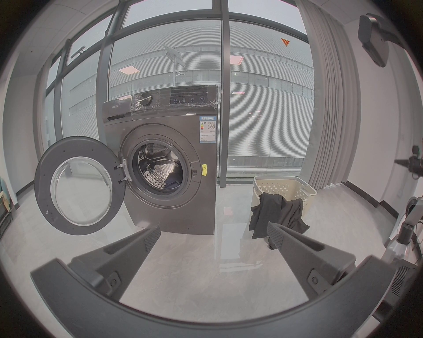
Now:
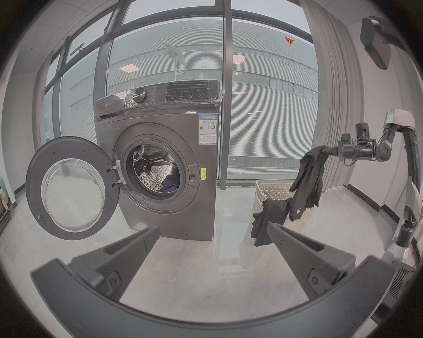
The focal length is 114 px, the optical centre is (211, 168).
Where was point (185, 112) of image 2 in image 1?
[186, 114]
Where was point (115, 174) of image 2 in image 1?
[122, 172]
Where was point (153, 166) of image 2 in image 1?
[156, 165]
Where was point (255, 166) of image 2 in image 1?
[253, 165]
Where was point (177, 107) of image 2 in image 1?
[180, 109]
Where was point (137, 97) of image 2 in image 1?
[143, 100]
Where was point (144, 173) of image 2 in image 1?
[147, 172]
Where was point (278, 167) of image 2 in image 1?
[276, 165]
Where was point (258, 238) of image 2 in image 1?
[256, 230]
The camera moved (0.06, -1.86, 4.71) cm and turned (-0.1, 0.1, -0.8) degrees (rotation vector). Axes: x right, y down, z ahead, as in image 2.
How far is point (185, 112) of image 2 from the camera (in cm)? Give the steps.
In image 1: (186, 114)
Lens distortion: too large to triangulate
Estimated depth: about 37.8 cm
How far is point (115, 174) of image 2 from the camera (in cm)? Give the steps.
In image 1: (122, 172)
Lens distortion: too large to triangulate
Estimated depth: about 45.8 cm
